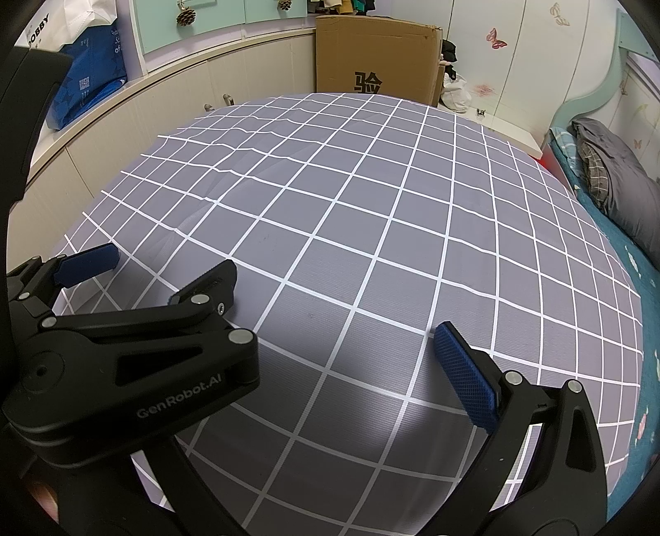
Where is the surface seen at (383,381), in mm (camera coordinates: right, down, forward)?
(22, 54, 98)

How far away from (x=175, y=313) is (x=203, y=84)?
62.1 centimetres

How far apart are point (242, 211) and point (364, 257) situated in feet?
0.280

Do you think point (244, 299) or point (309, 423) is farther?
point (244, 299)

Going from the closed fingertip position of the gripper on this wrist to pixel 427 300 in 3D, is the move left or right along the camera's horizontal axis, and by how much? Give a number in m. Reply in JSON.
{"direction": "right", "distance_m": 0.048}

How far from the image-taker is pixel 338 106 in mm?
270

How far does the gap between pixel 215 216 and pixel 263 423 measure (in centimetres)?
13.0

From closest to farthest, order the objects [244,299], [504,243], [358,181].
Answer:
[244,299], [504,243], [358,181]

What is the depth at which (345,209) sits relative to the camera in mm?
163

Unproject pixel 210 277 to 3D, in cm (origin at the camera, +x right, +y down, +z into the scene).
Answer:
(-5.0, 0.9, 9.6)

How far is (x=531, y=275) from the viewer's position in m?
0.130

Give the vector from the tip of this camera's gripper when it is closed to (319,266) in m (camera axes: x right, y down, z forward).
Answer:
(-0.008, -0.031, 0.008)

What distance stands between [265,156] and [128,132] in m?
0.399

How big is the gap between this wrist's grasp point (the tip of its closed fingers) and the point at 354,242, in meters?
0.049

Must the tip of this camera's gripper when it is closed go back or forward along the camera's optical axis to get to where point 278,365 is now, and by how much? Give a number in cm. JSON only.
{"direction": "back", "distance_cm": 3.0}

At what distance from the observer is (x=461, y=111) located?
1084 millimetres

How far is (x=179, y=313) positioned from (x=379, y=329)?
8.5cm

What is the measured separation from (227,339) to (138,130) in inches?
21.17

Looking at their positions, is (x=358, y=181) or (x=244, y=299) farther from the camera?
(x=358, y=181)

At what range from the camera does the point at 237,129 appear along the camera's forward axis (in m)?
0.237

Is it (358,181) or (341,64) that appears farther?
(341,64)

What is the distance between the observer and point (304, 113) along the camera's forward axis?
0.844 ft

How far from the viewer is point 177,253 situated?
139 millimetres

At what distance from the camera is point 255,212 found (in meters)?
0.160

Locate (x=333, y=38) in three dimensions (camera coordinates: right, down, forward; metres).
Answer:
(0.006, -0.786, 0.675)

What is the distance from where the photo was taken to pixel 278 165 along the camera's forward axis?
0.633 feet

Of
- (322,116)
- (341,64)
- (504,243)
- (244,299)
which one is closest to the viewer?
(244,299)
